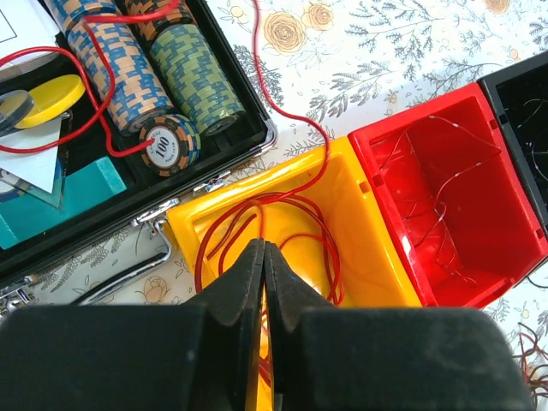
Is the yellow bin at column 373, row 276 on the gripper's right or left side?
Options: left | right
right
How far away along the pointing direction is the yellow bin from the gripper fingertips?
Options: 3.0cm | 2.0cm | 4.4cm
3.0cm
